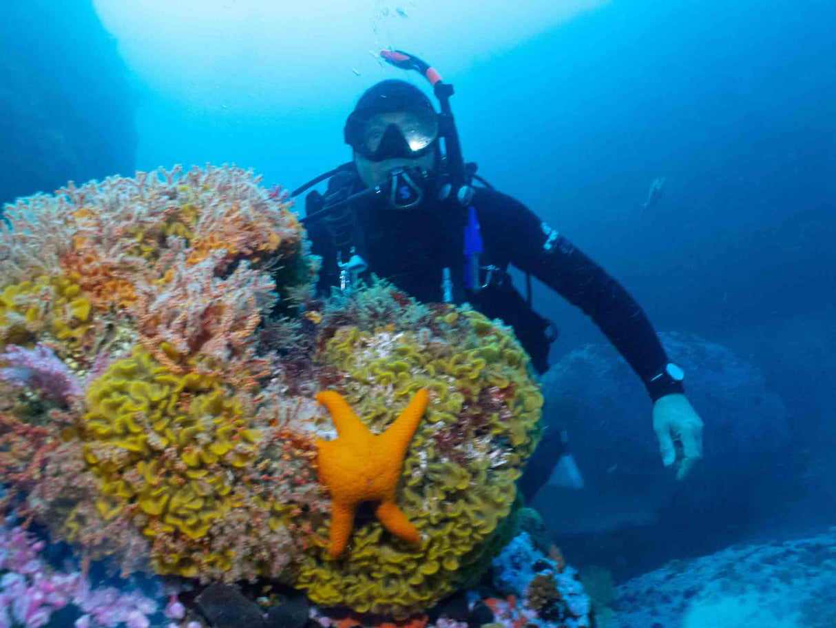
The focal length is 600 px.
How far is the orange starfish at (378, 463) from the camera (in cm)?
59.8
